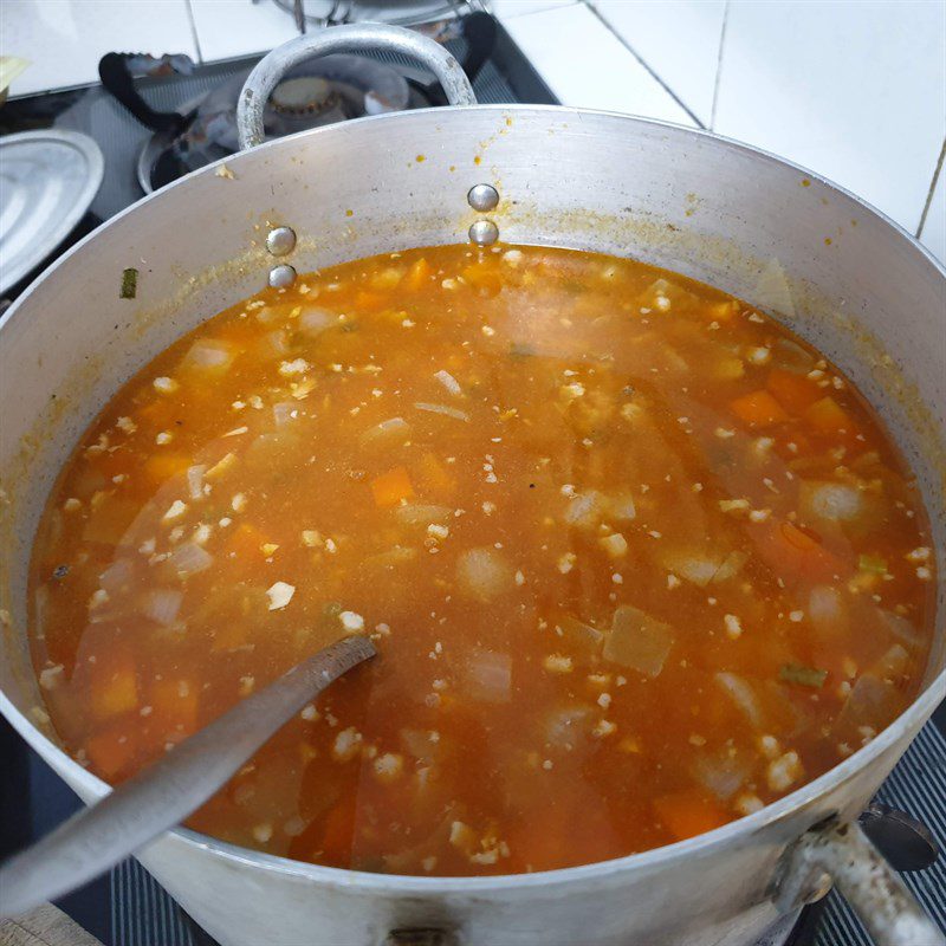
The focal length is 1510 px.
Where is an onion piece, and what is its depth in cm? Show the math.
Position in the image: (639, 641)
Edge pixels: (614, 620), (663, 662)
Apparent size = sqrt((663 - 614)^2 + (662 - 620)^2) = 65 px
True size ≈ 2.5 cm
Depth = focal length * true size / apparent size = 1510 * 2.5 / 65 = 58.1 cm
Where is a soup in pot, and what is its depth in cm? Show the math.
Position in the image: (486, 558)
Edge pixels: (32, 565), (926, 558)
Apparent size = sqrt((926 - 32)^2 + (565 - 558)^2) = 894 px
True size ≈ 35.5 cm
Depth = focal length * true size / apparent size = 1510 * 35.5 / 894 = 60.0 cm
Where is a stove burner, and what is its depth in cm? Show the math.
Position in the image: (283, 109)
Edge pixels: (144, 144), (488, 56)
Apparent size = sqrt((488 - 144)^2 + (144 - 56)^2) = 355 px
True size ≈ 18.5 cm
Depth = focal length * true size / apparent size = 1510 * 18.5 / 355 = 78.7 cm
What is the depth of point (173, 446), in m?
0.650
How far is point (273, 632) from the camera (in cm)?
57.8
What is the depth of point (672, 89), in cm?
82.8
